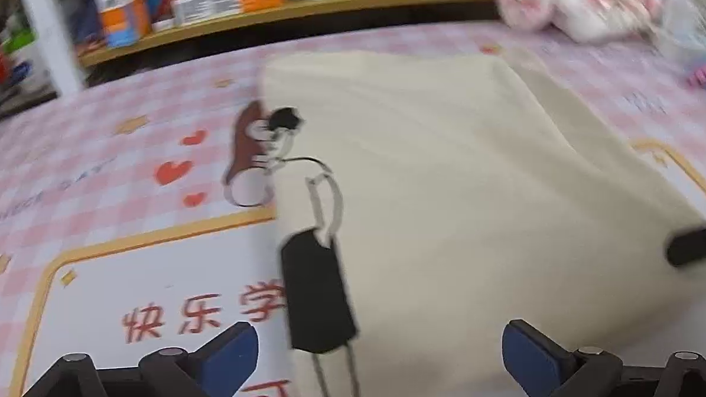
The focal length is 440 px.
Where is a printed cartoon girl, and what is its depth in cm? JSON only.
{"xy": [322, 326], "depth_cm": 20.9}
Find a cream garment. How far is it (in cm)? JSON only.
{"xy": [493, 204], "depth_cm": 27.9}
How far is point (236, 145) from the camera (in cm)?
35.3
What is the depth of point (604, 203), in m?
0.259
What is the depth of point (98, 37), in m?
0.511
